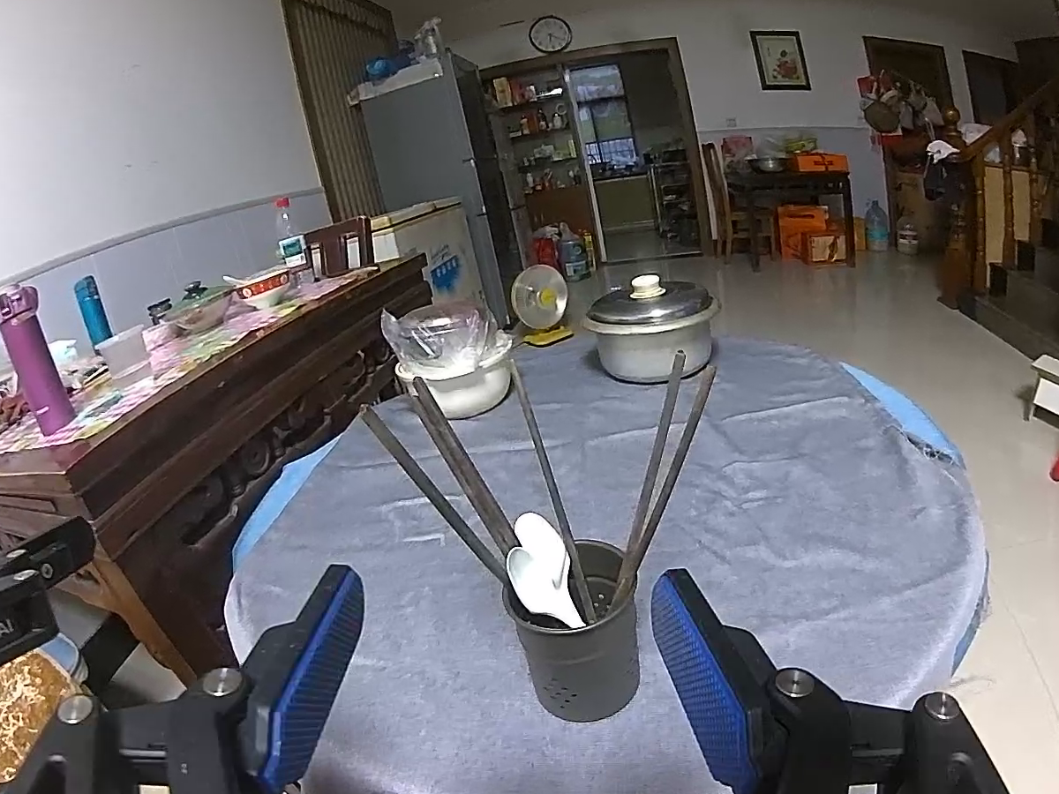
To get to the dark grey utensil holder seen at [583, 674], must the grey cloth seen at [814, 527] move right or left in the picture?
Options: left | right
left

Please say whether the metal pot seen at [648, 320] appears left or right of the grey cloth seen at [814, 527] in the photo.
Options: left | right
left

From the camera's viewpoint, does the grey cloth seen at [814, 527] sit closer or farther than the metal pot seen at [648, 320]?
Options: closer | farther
closer

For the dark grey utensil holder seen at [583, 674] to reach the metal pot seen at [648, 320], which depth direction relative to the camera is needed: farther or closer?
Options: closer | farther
farther

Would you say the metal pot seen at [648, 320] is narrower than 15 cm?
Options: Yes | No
No

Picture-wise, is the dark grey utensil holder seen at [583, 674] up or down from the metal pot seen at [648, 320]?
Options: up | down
down

